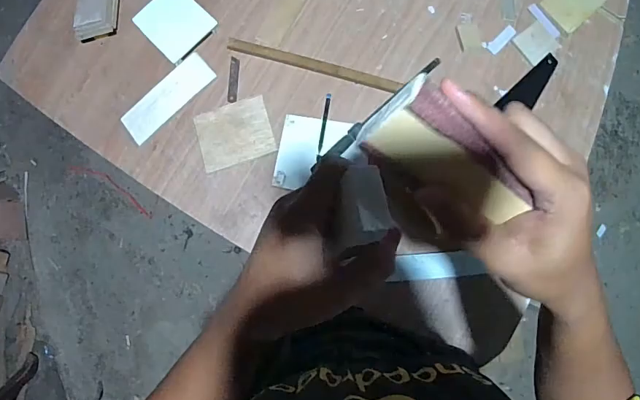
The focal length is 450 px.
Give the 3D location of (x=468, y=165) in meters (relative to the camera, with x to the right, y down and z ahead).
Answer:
(0.076, -0.017, 0.220)

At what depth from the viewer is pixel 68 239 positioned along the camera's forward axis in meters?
1.522

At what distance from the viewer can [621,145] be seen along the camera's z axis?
1.530 meters

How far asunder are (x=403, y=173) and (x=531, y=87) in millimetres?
664

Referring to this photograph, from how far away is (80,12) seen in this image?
759 millimetres

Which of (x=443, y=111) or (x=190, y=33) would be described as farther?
(x=190, y=33)

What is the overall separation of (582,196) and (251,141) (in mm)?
633

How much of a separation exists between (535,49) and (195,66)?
2.171ft

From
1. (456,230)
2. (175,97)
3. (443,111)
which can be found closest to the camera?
(443,111)

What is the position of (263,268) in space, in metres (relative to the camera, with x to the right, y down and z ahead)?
(-0.037, 0.045, 0.288)

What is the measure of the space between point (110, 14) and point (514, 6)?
2.717 ft

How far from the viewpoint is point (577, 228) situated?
21.0cm

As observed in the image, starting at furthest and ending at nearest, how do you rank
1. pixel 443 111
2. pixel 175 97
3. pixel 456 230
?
pixel 175 97, pixel 456 230, pixel 443 111

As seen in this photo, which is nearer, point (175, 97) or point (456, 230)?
point (456, 230)

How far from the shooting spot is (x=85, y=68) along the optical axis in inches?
31.97

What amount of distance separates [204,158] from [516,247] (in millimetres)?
640

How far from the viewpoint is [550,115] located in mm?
756

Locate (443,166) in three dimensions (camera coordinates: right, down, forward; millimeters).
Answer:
(64, -16, 227)

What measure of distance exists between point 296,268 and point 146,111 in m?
0.634

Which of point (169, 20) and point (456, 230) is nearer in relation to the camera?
point (456, 230)

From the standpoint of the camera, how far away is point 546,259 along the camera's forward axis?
21.9 cm

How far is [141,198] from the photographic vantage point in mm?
1540

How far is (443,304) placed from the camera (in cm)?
73.3
